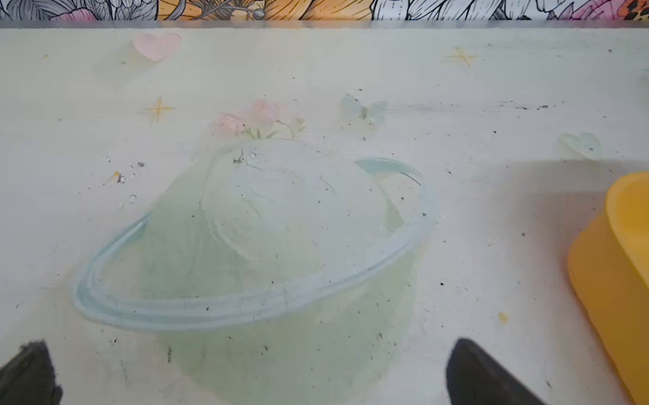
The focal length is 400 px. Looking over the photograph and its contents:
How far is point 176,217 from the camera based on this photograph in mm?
298

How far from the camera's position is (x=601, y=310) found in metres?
0.296

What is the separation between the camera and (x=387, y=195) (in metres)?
0.341

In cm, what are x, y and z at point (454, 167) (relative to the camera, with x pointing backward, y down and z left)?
(-36.7, -3.1, -10.8)

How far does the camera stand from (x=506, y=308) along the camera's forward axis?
0.306 m

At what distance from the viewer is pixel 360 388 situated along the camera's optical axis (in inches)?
10.35

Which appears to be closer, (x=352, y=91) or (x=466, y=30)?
(x=352, y=91)

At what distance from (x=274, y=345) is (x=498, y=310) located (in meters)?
0.152

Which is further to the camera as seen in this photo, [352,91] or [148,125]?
[352,91]

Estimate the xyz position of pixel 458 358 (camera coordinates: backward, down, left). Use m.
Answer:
(-0.105, 0.032, -0.029)

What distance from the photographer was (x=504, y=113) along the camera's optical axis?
0.415m

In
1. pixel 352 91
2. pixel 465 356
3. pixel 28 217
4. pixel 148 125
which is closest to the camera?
pixel 465 356

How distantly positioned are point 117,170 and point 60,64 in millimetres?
155

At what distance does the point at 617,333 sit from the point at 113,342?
307 mm

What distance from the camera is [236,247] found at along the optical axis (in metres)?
0.294

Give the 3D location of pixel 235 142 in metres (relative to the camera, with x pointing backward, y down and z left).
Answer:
(-0.346, -0.051, 0.081)

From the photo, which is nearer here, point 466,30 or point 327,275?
point 327,275

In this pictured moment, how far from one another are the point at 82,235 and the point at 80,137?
0.318 ft

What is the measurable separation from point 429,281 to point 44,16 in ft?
1.632

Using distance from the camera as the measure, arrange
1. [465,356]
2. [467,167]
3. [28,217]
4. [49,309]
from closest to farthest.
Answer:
[465,356]
[49,309]
[28,217]
[467,167]

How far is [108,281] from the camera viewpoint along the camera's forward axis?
265 millimetres

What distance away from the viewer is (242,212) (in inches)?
12.21

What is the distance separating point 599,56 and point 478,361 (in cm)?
50.7
